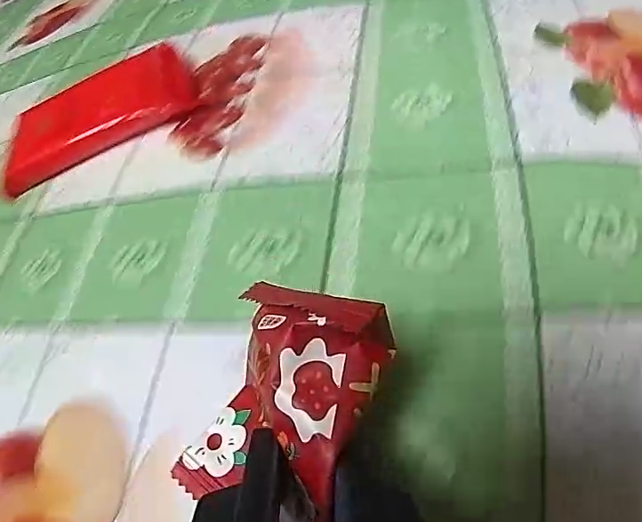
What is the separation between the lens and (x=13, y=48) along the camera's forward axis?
1.300ft

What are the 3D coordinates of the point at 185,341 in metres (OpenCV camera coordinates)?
(-0.041, 0.024, 0.159)

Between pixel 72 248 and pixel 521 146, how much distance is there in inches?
6.72

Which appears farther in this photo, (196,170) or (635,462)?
(196,170)

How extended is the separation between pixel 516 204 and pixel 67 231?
170mm

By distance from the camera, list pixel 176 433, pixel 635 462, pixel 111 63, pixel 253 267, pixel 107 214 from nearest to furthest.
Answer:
1. pixel 635 462
2. pixel 176 433
3. pixel 253 267
4. pixel 107 214
5. pixel 111 63

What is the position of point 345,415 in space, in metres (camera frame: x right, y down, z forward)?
(0.005, 0.031, 0.106)

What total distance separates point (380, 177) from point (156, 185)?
8.9 centimetres

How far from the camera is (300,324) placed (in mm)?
117

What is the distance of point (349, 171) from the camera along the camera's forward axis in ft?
0.61

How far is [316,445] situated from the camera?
0.348ft

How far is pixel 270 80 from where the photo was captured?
23.5 centimetres

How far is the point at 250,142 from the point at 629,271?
0.14 meters

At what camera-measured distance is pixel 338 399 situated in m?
0.11

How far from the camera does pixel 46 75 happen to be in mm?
325

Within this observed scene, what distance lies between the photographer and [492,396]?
126 millimetres

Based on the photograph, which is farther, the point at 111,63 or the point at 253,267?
the point at 111,63

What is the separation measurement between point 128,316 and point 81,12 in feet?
1.12

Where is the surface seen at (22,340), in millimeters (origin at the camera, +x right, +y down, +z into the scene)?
(-109, 28, 178)

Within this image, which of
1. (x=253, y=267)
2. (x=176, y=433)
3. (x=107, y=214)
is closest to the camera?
(x=176, y=433)

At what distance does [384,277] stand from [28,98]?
282mm

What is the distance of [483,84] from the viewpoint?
7.86 inches
